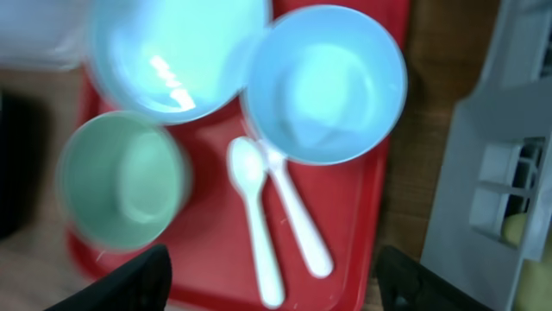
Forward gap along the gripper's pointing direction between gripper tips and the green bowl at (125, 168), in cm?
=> That'd be 18.3 cm.
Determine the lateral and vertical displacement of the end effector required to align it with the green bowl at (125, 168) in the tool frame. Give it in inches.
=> Shift 6.1 in left and 2.4 in down.
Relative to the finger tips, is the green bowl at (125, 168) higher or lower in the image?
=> In the image, the green bowl at (125, 168) appears higher than the finger tips.
